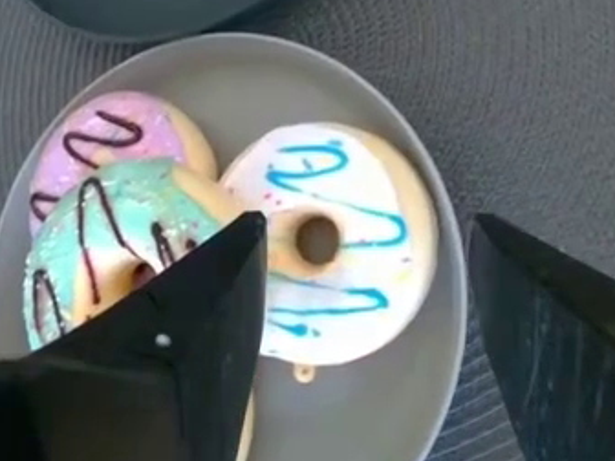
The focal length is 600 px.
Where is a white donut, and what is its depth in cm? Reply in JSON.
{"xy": [323, 247], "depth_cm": 20.2}
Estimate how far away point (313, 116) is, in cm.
23.6
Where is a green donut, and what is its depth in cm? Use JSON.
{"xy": [123, 249], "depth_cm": 18.5}
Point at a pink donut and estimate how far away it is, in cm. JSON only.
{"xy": [123, 138], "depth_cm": 22.4}
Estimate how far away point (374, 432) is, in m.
0.21
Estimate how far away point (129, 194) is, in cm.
18.5
